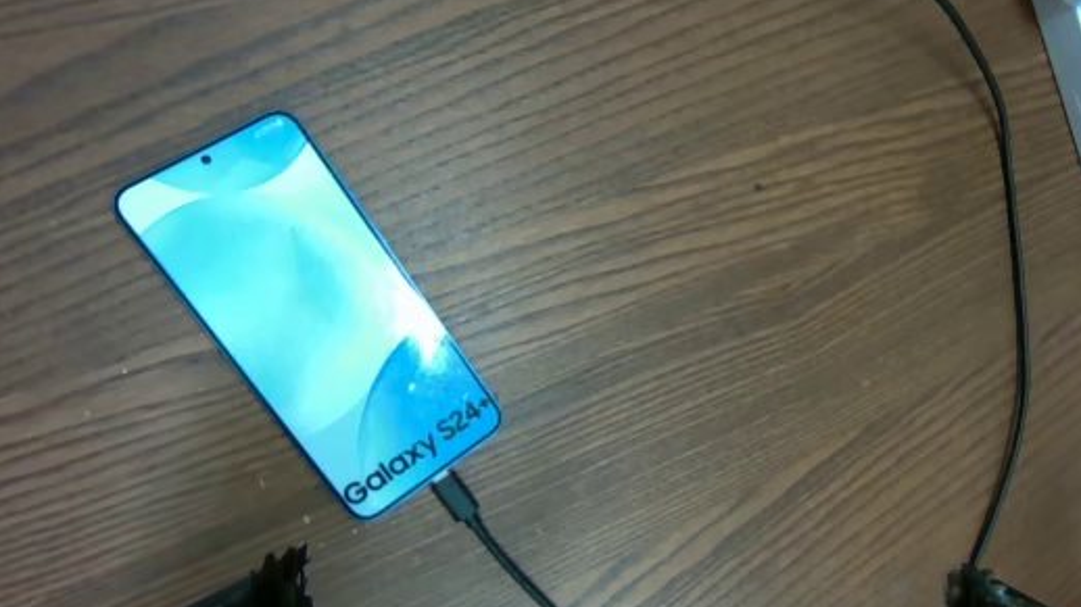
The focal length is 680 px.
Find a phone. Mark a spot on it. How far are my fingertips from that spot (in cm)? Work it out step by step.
Where the fingertips would meet: at (627, 606), depth ~ 9.5 cm
Phone: at (245, 217), depth ~ 26.4 cm
Forward = object depth - fingertip depth = 26.4 - 9.5 = 16.9 cm
Right of the fingertips ~ -15.1 cm
Down from the fingertips ~ -9.2 cm
Distance = sqrt(forward**2 + right**2 + down**2) = sqrt(16.9**2 + (-15.1)**2 + (-9.2)**2) = 24.5 cm
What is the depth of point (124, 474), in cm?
25.6
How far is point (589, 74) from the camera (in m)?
0.321
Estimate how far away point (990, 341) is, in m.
0.410
